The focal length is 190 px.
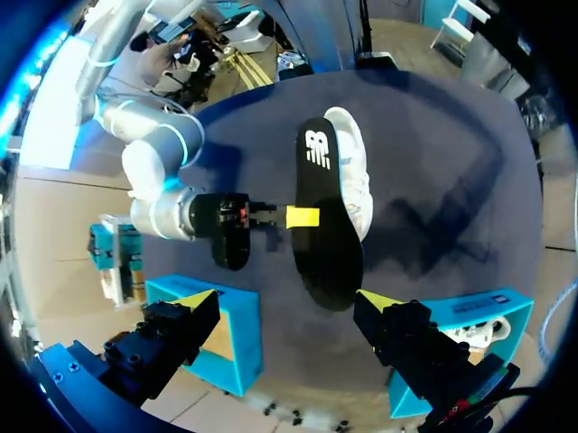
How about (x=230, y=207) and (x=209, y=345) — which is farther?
(x=209, y=345)

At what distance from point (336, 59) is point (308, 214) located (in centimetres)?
84.2

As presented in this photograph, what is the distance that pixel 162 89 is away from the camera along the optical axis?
1.280 metres

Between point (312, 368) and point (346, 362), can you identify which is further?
point (312, 368)

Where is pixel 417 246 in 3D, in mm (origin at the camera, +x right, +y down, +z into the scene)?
(299, 59, 363)

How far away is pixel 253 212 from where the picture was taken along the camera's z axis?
0.795 ft

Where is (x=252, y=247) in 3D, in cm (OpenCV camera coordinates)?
(-9.4, 7.1, 50.4)

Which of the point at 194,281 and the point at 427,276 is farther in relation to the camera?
the point at 194,281

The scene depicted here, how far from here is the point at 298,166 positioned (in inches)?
9.69

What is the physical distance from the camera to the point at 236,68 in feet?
5.064

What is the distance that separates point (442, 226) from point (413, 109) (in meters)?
0.311

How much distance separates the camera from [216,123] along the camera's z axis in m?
0.575

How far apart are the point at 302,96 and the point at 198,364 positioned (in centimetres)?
92.1

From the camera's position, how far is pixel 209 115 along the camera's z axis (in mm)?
592

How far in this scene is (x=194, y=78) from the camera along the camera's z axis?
5.110 feet

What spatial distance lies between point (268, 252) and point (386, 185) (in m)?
0.333

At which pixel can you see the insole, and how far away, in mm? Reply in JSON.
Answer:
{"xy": [325, 226], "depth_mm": 228}

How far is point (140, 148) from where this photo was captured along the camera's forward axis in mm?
231

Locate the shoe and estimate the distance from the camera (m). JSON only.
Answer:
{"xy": [354, 172], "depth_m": 0.298}
